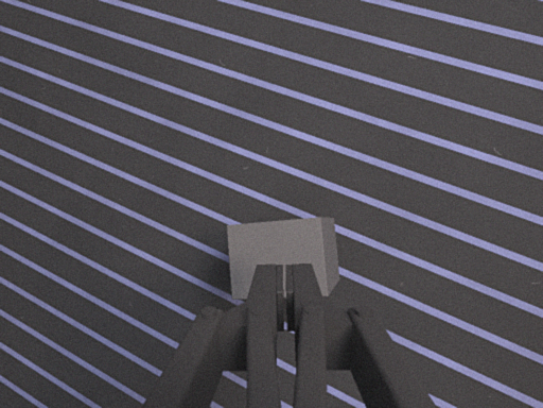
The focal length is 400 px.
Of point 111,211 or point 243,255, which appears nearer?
point 243,255

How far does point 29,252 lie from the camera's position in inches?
13.52

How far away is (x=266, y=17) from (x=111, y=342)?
11.00 inches

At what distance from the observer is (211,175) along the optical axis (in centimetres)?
30.1

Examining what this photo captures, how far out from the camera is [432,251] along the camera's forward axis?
257 millimetres

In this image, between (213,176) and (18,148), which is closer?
(213,176)

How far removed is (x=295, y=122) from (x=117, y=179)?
0.153m

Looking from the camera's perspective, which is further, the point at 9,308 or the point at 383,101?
the point at 9,308

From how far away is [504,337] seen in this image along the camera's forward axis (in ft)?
0.801

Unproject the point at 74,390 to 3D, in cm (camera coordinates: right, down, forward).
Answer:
(-16.2, 15.3, 32.5)

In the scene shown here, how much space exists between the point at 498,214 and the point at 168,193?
232 mm

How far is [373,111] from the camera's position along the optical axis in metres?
0.270

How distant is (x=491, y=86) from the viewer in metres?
0.252

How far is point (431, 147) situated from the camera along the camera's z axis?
260mm

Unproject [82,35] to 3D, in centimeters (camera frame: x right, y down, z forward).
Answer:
(-16.1, -14.3, 33.8)

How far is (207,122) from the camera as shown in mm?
303

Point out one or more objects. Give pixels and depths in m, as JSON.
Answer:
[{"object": "block", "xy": [282, 250], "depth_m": 0.218}]

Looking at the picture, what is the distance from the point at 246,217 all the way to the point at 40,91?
22.0 centimetres
